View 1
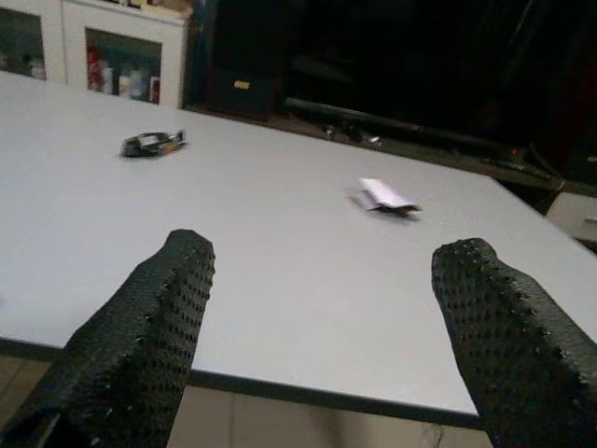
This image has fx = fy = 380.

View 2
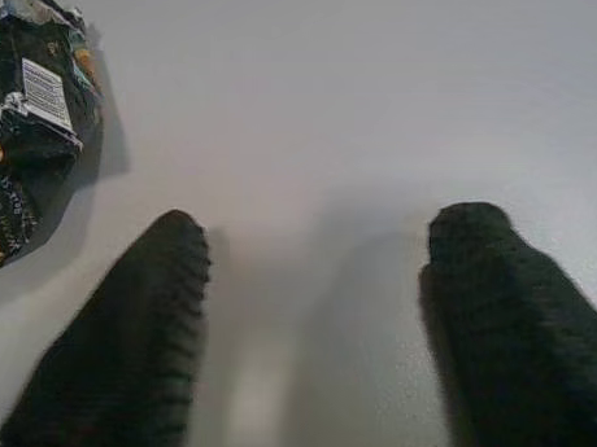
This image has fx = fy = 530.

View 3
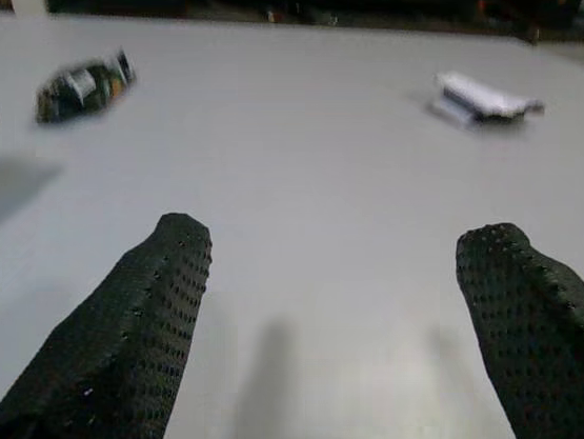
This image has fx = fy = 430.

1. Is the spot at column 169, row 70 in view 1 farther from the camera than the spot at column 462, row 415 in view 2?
yes
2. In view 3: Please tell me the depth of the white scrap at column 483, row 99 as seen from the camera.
14 in
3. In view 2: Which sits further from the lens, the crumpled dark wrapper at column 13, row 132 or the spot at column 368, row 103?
the spot at column 368, row 103
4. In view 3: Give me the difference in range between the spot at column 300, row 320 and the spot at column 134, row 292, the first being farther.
4 in
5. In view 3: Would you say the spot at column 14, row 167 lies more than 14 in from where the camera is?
no
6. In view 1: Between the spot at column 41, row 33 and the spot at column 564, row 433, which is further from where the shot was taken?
the spot at column 41, row 33
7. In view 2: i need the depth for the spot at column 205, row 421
4 in
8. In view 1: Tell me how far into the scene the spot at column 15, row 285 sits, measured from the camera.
10 in
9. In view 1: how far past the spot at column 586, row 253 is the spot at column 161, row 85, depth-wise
25 in
